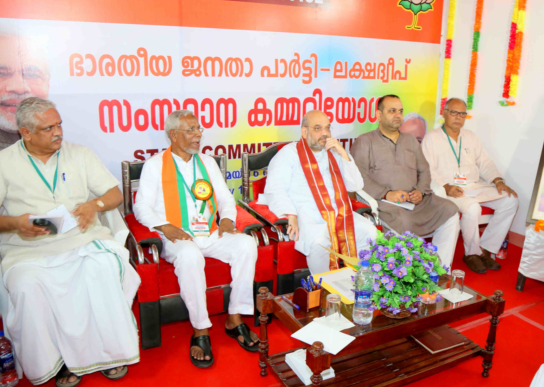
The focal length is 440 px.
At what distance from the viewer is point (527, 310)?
3622mm

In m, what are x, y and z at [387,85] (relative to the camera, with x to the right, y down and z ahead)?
(1.34, -1.25, 5.02)

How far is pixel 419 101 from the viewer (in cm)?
534

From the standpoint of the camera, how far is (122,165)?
358 cm

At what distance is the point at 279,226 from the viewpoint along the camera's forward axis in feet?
11.5

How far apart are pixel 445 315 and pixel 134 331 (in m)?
1.91

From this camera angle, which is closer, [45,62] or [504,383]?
[504,383]

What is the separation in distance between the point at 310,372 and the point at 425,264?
2.91ft

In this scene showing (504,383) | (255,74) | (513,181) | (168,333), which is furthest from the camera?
(513,181)

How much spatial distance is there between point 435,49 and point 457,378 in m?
3.97

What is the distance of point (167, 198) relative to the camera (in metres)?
3.37

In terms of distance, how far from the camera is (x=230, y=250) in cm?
322

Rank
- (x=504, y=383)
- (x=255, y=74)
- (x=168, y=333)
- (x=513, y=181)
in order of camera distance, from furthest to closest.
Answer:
(x=513, y=181)
(x=255, y=74)
(x=168, y=333)
(x=504, y=383)

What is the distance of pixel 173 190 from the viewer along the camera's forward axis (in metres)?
3.38

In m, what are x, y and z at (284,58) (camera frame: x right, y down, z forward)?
(0.12, -1.34, 4.35)

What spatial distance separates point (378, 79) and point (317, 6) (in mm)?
1085

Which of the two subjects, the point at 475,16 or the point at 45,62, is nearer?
the point at 45,62

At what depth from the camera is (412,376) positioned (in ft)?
8.57

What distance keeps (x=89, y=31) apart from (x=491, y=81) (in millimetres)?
4307

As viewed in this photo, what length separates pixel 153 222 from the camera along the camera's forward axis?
10.5ft

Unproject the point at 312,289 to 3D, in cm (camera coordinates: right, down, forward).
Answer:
(25, 59, 270)

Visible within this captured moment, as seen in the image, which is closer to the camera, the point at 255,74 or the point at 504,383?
the point at 504,383

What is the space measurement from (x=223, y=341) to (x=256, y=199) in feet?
4.51
